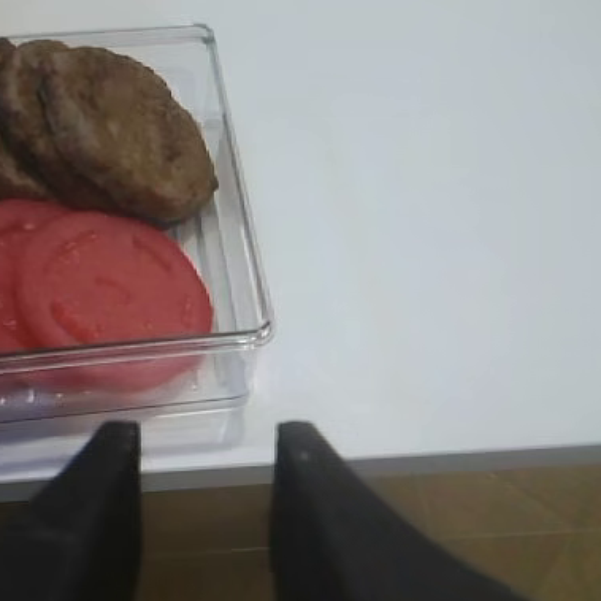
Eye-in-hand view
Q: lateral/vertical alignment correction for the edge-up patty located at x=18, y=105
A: left by 7.8 centimeters, then up by 3.2 centimeters
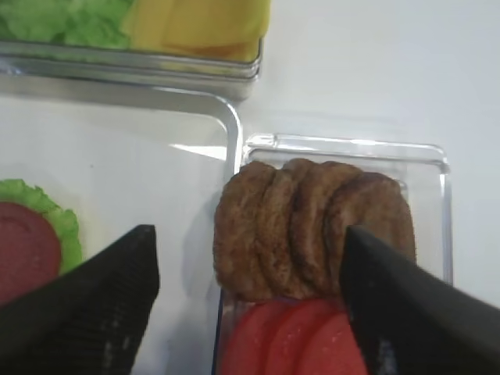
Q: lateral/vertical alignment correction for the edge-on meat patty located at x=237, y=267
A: left by 0.7 centimeters, then down by 5.6 centimeters
